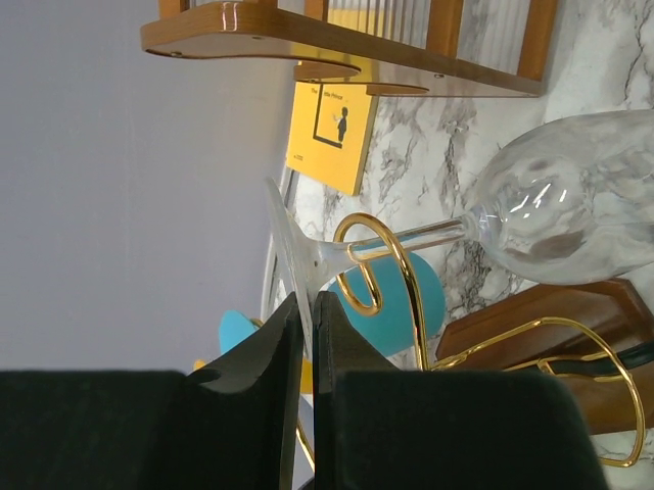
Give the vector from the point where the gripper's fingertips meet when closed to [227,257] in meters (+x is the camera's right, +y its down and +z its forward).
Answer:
(-0.166, -0.006, 0.523)

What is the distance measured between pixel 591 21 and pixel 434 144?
0.17m

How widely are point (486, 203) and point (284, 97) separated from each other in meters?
0.49

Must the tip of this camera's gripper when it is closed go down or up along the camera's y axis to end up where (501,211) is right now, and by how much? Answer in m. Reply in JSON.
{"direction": "up", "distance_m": 0.034}

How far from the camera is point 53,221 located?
1.543ft

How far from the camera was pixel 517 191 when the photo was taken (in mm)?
152

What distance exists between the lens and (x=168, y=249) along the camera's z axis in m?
0.59

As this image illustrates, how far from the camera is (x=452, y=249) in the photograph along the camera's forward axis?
44.4 centimetres

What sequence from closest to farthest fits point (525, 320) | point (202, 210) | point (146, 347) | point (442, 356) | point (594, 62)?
point (594, 62) → point (525, 320) → point (442, 356) → point (202, 210) → point (146, 347)

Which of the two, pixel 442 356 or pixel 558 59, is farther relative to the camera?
pixel 442 356

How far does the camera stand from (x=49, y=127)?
0.42 metres

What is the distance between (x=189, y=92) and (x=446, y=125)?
0.32 m

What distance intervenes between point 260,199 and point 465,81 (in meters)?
0.44

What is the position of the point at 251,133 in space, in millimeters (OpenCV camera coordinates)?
(-115, -171, 584)

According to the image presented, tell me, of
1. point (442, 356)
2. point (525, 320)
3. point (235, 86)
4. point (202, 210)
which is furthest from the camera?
point (202, 210)

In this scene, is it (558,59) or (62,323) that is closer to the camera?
(558,59)

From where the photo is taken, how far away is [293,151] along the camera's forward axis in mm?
596

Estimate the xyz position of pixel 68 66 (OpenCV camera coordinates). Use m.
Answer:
(-0.270, -0.189, 0.409)

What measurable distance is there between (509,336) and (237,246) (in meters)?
0.45

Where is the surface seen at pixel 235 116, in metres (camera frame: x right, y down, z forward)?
(-0.132, -0.185, 0.555)

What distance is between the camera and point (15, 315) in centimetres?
49.4

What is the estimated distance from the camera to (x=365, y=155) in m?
0.51

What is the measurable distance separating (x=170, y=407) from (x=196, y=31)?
6.94 inches

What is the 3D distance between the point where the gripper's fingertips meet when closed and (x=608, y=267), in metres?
0.12

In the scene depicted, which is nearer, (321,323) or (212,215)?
(321,323)

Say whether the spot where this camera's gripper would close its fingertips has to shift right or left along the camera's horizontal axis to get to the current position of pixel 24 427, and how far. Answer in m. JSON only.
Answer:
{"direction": "left", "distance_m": 0.017}

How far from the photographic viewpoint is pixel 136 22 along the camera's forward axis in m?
0.43
